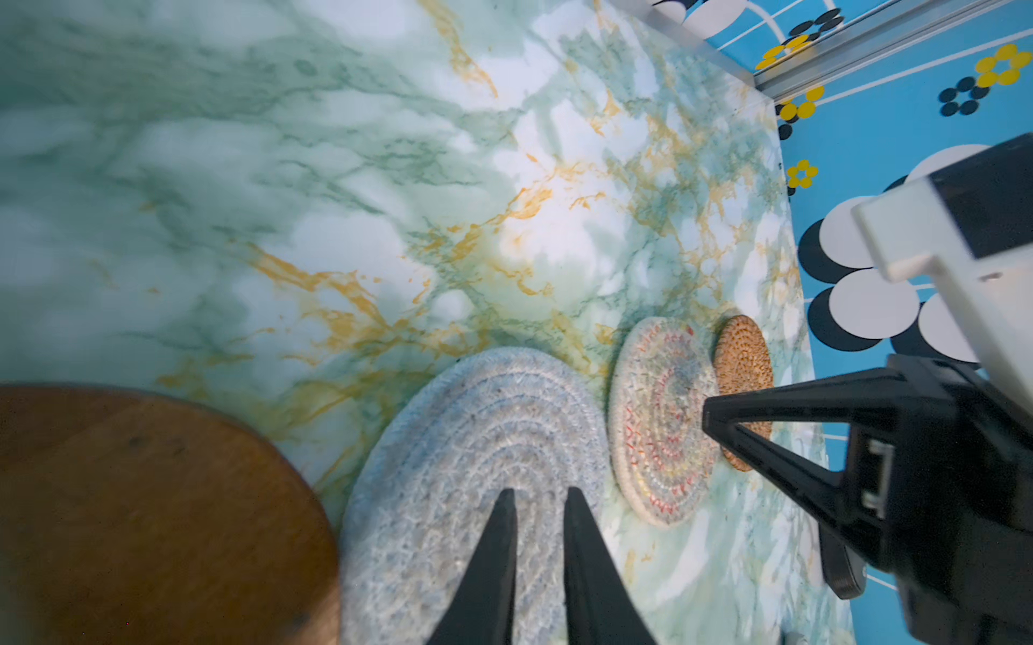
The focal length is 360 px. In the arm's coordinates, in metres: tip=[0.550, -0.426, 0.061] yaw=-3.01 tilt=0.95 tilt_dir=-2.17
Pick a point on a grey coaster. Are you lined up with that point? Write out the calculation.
Grey coaster: at (474, 446)
Where the gripper would land if it went straight down: (473, 483)
Error right in the image ≈ -0.001 m
Error up in the image ≈ 0.010 m
Image right, in the arm's axes = (cos(yaw), sin(yaw)) = (cos(-3.01), sin(-3.01)) = (-0.991, -0.131)
Image up, in the arm's axes = (-sin(yaw), cos(yaw)) = (0.131, -0.991)
Move = error right · image right + error up · image up = -0.001 · (-0.991, -0.131) + 0.010 · (0.131, -0.991) = (0.002, -0.010) m
Target = tip + move = (0.550, -0.426) + (0.002, -0.010) = (0.552, -0.436) m
Length of the move = √(0.002² + (-0.010)²) = 0.010 m
Lined up (within 0.02 m)? 0.010 < 0.02, so yes
